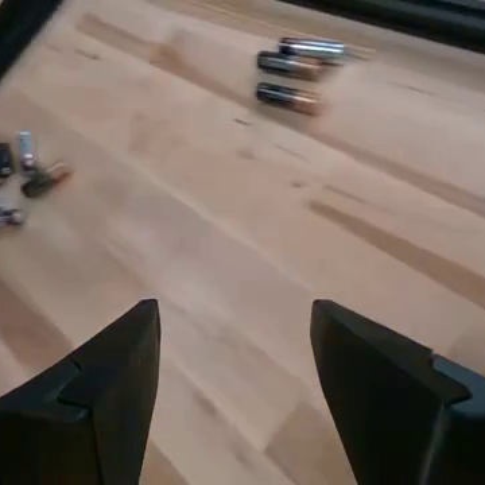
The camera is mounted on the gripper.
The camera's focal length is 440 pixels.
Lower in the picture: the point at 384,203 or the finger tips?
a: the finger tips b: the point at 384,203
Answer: a
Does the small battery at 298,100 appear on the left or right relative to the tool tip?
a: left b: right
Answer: b
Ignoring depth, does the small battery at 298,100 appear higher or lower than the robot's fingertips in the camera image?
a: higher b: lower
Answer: a
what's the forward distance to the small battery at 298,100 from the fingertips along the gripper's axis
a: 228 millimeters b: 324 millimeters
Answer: a
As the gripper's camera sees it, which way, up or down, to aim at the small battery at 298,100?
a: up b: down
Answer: a
